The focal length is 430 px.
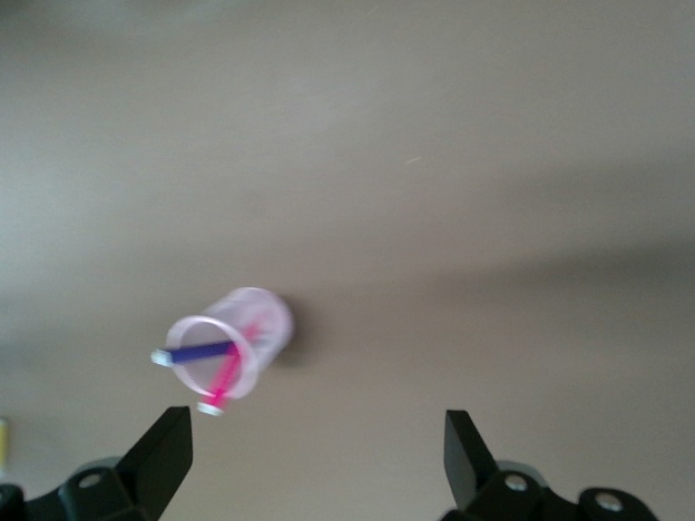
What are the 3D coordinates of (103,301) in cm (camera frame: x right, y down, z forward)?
(-32.7, 5.4, 57.5)

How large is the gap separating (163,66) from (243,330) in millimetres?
293

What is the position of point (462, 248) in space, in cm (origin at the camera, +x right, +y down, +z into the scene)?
(11.4, -1.1, 42.4)

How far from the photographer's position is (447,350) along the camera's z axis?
458mm

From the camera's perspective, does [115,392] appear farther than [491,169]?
Yes

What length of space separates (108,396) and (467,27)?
65.4 cm

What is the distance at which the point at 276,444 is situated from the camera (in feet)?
1.83

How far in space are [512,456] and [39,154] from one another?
67.0 centimetres

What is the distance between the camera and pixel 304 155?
0.44 m

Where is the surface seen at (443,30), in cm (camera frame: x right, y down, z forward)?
(8.5, -20.2, 37.6)

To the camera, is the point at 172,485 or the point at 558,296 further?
the point at 558,296

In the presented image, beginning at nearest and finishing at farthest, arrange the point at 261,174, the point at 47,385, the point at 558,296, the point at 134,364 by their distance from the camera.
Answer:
the point at 558,296 < the point at 261,174 < the point at 134,364 < the point at 47,385

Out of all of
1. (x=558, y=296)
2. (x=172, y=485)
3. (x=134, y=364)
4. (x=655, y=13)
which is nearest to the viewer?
(x=172, y=485)

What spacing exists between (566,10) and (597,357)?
1.033 feet

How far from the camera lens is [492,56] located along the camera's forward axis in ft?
1.22

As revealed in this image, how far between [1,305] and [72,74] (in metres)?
0.37

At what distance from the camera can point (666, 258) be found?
1.235 feet

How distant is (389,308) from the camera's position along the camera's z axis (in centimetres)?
46.4

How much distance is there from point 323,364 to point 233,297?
13.2 cm

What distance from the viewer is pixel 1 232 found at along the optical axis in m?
0.59

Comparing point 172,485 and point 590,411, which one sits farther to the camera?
point 590,411

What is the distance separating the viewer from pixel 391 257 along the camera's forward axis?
0.45m

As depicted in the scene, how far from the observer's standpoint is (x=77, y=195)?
1.764 feet
